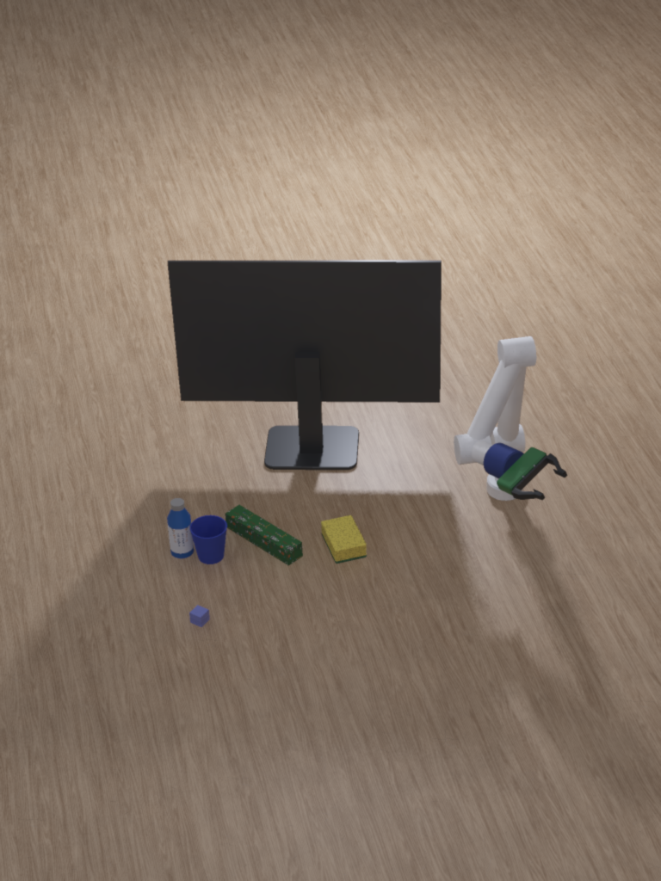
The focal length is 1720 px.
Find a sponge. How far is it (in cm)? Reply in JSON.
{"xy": [343, 539], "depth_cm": 375.7}
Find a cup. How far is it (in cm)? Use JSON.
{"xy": [209, 538], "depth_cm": 370.5}
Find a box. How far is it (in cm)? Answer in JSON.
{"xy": [264, 534], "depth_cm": 377.4}
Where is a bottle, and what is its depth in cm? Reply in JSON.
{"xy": [180, 530], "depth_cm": 373.5}
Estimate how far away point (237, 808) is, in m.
3.19
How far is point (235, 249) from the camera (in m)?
4.89
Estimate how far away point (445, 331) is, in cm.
450.2
